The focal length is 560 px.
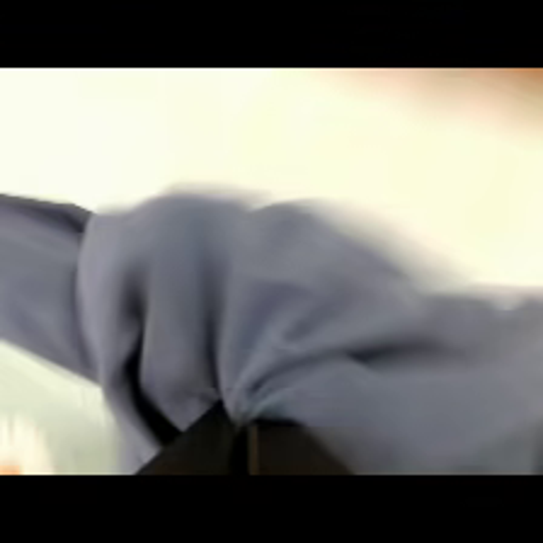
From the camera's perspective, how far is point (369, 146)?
0.555 m

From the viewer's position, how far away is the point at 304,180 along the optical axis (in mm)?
581

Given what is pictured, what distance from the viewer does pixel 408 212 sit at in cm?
52.9

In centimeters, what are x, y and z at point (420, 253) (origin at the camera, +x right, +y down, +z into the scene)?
(17.1, -4.5, 51.5)

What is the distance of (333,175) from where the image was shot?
57.0cm

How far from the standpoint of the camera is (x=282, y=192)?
586mm

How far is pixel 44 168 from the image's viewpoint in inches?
27.29

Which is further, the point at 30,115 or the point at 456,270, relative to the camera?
the point at 30,115

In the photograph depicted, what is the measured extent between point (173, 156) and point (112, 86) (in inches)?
5.43

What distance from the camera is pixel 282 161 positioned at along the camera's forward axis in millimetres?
595

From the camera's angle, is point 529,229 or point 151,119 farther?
point 151,119

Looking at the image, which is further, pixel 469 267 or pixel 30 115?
pixel 30 115

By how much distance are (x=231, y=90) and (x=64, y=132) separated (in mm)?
219

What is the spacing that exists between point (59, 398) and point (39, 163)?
0.966ft

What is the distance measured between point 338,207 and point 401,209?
62 millimetres

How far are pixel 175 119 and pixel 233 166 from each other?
0.103 meters

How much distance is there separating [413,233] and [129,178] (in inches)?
13.01

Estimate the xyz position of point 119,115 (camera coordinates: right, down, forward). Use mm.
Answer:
(-141, -228, 678)

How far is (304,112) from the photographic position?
1.984 feet

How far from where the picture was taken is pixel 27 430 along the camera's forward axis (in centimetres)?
63.5

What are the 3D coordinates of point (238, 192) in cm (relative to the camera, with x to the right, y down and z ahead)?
(0.3, -11.9, 60.6)
